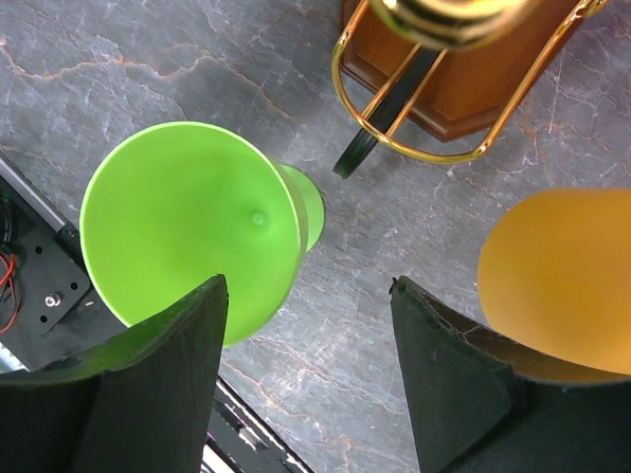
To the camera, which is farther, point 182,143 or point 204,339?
point 182,143

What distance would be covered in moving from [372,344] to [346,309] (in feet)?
0.110

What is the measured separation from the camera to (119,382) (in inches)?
2.61

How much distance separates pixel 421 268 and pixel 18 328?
0.330 m

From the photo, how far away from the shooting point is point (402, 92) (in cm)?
22.0

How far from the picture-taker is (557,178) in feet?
0.953

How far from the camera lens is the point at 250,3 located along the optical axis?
0.297m

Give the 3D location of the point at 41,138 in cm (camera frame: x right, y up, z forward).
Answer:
(-21.6, 7.8, 32.3)

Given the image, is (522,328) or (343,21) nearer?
(522,328)

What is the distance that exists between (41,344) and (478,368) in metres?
0.372

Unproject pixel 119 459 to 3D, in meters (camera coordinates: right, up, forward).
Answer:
(-0.033, -0.038, 0.068)

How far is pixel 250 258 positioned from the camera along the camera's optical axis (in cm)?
23.7

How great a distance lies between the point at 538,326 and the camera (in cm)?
14.7

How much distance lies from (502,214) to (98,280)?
0.856 ft

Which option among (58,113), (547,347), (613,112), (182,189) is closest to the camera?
(547,347)

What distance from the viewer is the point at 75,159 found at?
322 millimetres

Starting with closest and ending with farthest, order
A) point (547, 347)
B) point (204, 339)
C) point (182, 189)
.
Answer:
point (204, 339) < point (547, 347) < point (182, 189)

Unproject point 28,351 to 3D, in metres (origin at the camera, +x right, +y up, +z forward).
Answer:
(-0.240, -0.096, 0.339)

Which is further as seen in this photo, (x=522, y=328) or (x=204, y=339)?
(x=522, y=328)

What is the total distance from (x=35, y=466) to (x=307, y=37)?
30.0 cm

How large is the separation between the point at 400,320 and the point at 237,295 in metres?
0.086

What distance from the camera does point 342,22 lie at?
0.952 feet

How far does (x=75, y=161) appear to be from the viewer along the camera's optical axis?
0.322m
